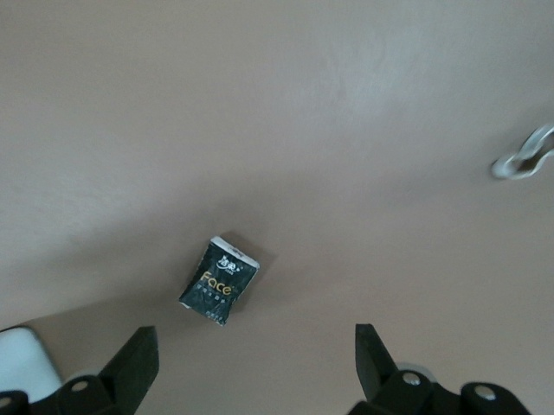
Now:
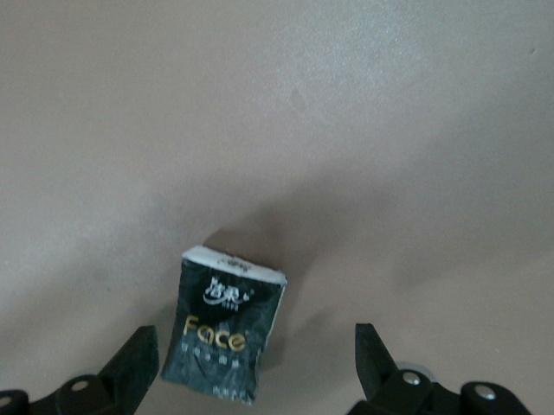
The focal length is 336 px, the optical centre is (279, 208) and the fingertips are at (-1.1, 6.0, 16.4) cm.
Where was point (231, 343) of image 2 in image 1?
[224, 290]
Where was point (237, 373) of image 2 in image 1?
[221, 306]
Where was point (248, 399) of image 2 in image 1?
[222, 322]
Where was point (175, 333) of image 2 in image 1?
[195, 278]
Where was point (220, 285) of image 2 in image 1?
[226, 260]
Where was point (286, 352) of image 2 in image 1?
[247, 305]
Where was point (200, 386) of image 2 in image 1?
[200, 309]
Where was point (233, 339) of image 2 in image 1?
[225, 288]
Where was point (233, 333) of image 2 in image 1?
[226, 285]
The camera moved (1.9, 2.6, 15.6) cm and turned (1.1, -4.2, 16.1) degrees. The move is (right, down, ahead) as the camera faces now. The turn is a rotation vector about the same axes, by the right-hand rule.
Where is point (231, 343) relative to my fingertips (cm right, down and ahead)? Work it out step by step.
Match in image 1: (224, 290)
Lens distortion: small
Without the rotation = (224, 290) rotated by (-1.1, 4.2, -16.1) degrees = (274, 305)
Disparity in x = 274 - 231 = 43 px
Pixels from centre = 274 - 279 = -5 px
Depth = (focal length × move right - pixels from centre × move ahead) / disparity = (336 × 1.9 - (-5) × 15.6) / 43 = (638.4 - (-78)) / 43 = 716.4 / 43 = 16.7 cm
Right of the camera = (x - centre x) × depth / focal length = (231 - 279) × 16.7 / 336 = -2.4 cm
Down from the camera = (y - centre y) × depth / focal length = (343 - 208) × 16.7 / 336 = 6.7 cm
From the fingertips = (right, down, depth) - fingertips = (-2.4, 6.7, 16.7) - (-1.1, 6.0, 16.4) = (-1.3, 0.7, 0.3) cm
Between the fingers? yes
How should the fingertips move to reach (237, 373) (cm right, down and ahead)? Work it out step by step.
Match in image 1: (221, 306)
Lens distortion: small
Without the rotation = (221, 306) rotated by (-1.1, 4.2, -16.1) degrees = (276, 321)
Disparity in y = 321 - 373 = -52 px
Pixels from centre = 321 - 208 = 113 px
Depth = (focal length × move down - pixels from centre × move ahead) / disparity = (336 × 2.6 - 113 × 15.6) / (-52) = (873.6 - 1762.8) / (-52) = -889.2 / (-52) = 17.1 cm
Right of the camera = (x - centre x) × depth / focal length = (237 - 279) × 17.1 / 336 = -2.1 cm
Down from the camera = (y - centre y) × depth / focal length = (373 - 208) × 17.1 / 336 = 8.4 cm
From the fingertips = (right, down, depth) - fingertips = (-2.1, 8.4, 17.1) - (-1.1, 6.0, 16.4) = (-1.0, 2.4, 0.7) cm
Between the fingers? no
